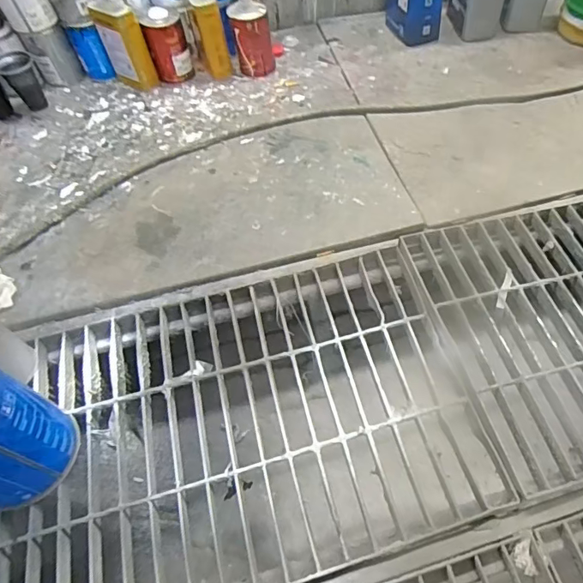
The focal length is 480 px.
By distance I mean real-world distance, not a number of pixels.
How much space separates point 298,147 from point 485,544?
3.148ft

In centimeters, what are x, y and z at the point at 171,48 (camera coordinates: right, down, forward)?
(-28.6, -60.7, 140.5)

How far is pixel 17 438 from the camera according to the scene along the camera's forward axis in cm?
68.0

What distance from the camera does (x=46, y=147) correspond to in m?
1.345

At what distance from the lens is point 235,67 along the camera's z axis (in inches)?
57.82

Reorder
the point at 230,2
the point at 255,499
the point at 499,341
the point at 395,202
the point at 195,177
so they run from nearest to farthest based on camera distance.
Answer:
the point at 499,341
the point at 255,499
the point at 395,202
the point at 195,177
the point at 230,2

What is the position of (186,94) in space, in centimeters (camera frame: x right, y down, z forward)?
(-25.6, -50.6, 142.7)

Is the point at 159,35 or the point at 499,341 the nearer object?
the point at 499,341

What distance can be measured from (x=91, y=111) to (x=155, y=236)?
54.7 cm

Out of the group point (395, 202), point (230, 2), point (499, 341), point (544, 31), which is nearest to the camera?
point (499, 341)

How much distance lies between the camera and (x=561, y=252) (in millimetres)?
898

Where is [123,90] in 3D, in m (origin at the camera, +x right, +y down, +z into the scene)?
(-0.424, -0.518, 1.465)

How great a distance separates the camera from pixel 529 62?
4.473 ft

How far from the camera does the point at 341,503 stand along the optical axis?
0.880 m

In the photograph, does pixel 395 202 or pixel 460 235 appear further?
pixel 395 202

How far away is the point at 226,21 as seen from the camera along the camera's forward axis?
1.394 m

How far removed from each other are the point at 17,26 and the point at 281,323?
107.0cm

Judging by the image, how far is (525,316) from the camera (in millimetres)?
806

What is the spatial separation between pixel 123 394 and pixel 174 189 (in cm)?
51.2

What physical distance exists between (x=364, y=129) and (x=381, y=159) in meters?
0.123

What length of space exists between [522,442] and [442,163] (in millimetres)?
697

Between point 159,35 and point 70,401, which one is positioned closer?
point 70,401

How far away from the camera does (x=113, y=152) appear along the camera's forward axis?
1.287m
